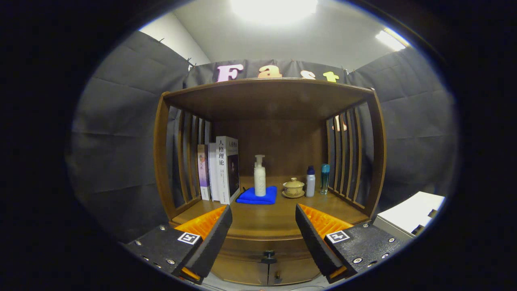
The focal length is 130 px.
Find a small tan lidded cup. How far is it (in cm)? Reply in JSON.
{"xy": [293, 188], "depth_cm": 45.5}
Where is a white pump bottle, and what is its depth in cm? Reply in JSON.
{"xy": [259, 180], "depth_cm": 47.5}
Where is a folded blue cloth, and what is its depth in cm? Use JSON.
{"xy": [250, 197], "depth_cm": 44.3}
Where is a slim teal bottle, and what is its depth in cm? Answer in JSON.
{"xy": [324, 178], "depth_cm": 48.6}
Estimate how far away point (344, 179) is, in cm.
41.0
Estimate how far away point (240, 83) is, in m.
0.23
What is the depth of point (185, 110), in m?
0.36
